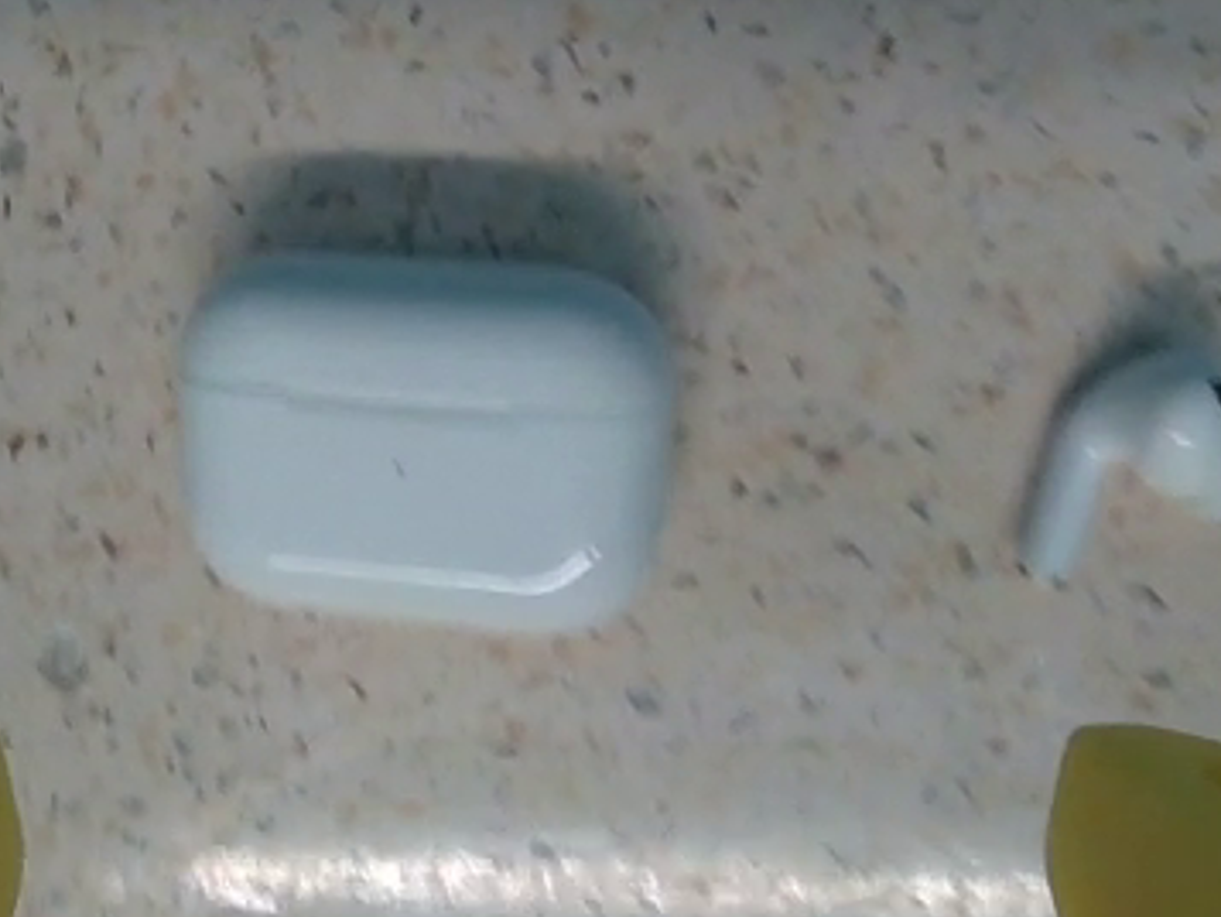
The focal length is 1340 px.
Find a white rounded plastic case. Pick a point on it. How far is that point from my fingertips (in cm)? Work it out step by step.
Where the fingertips would meet: pixel (530, 795), depth ≈ 9.3 cm
White rounded plastic case: pixel (425, 439), depth ≈ 15.3 cm
Forward = object depth - fingertip depth = 15.3 - 9.3 = 6.0 cm
Right of the fingertips ≈ -1.1 cm
Down from the fingertips ≈ -1.8 cm
Straight-line distance = √(forward² + right² + down²) = √(6.0² + (-1.1)² + (-1.8)²) = 6.4 cm
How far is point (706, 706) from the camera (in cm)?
17.4
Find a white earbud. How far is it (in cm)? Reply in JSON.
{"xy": [1164, 412], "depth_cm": 14.6}
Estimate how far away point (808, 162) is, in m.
0.161
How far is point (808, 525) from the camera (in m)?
0.168
